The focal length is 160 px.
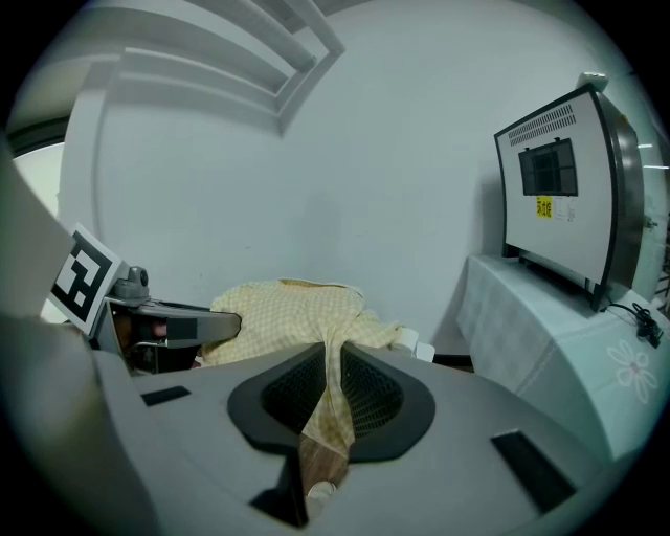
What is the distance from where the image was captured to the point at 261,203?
28.79 inches

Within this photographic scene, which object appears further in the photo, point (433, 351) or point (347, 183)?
point (347, 183)

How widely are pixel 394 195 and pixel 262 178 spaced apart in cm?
67.6

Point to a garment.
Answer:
(330,402)

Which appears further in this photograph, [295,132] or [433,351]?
[295,132]

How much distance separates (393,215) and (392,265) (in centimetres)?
25.9

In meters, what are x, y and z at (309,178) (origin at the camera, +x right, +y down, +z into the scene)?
(-0.145, -0.514, 0.845)

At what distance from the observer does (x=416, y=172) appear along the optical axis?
0.611 metres

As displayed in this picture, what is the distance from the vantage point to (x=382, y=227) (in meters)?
0.767

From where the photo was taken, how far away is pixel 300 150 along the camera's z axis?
0.801 m

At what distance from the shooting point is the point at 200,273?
484 millimetres

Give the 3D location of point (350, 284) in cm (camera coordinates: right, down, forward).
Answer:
(9.7, 10.7, 95.9)

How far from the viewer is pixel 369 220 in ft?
2.575

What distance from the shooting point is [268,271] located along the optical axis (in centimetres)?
77.3

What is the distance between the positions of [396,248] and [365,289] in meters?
0.302

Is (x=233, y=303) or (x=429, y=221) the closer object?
(x=233, y=303)

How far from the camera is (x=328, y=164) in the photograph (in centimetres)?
77.1

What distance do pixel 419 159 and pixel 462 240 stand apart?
420 millimetres
